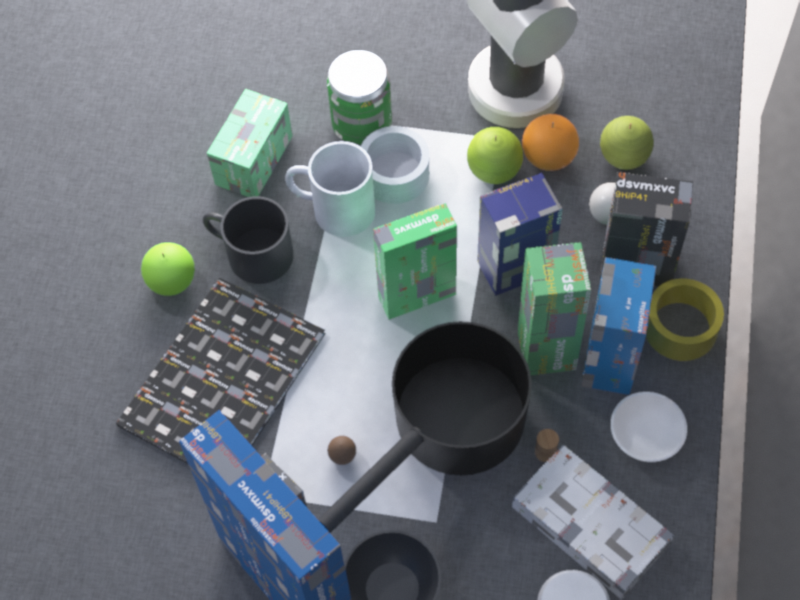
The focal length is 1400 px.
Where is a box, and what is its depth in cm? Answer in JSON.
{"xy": [416, 260], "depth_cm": 174.4}
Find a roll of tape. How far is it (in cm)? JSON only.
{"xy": [404, 145], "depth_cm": 196.0}
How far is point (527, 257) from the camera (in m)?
1.648
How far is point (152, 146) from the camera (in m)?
1.995
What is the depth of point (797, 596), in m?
1.879
